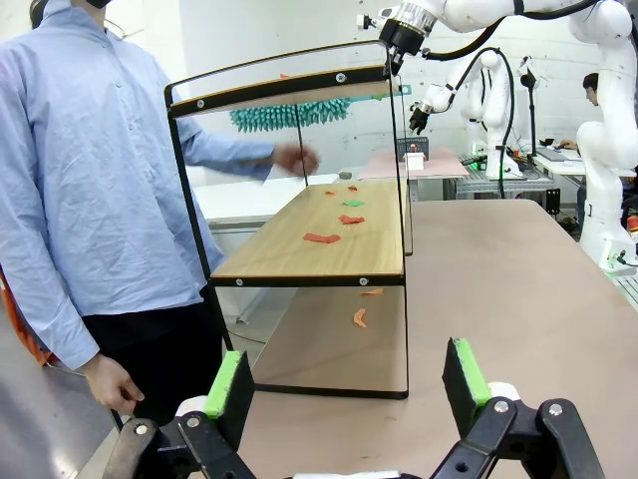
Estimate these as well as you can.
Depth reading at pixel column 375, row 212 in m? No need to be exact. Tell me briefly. The estimated depth of pixel column 375, row 212 from the camera is 0.5 meters.
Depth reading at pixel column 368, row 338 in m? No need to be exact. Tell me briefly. The estimated depth of pixel column 368, row 338 from the camera is 0.5 meters.
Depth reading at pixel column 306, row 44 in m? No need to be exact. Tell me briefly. The estimated depth of pixel column 306, row 44 from the camera is 3.1 meters.
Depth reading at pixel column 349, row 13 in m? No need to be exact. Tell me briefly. The estimated depth of pixel column 349, row 13 from the camera is 3.0 meters.
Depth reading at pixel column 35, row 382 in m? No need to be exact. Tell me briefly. The estimated depth of pixel column 35, row 382 from the camera is 1.7 meters.
